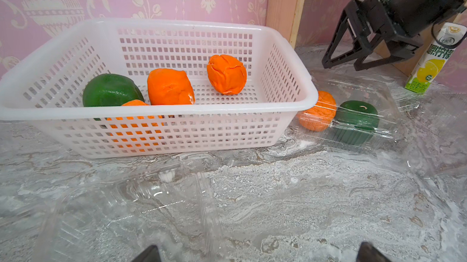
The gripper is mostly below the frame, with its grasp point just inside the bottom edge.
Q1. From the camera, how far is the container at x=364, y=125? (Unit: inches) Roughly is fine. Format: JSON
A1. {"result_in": 13}

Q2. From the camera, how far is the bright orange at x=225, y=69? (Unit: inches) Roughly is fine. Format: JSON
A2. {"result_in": 15}

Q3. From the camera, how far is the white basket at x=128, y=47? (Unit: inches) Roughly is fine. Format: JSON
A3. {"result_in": 15}

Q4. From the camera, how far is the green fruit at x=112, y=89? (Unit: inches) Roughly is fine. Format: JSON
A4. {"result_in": 11}

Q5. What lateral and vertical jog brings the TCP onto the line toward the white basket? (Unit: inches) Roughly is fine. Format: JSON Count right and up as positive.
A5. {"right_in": -10, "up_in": 2}

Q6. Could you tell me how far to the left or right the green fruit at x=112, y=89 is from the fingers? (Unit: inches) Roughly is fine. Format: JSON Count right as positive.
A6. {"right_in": -8}

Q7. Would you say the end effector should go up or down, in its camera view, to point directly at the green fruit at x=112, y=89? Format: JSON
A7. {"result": "up"}

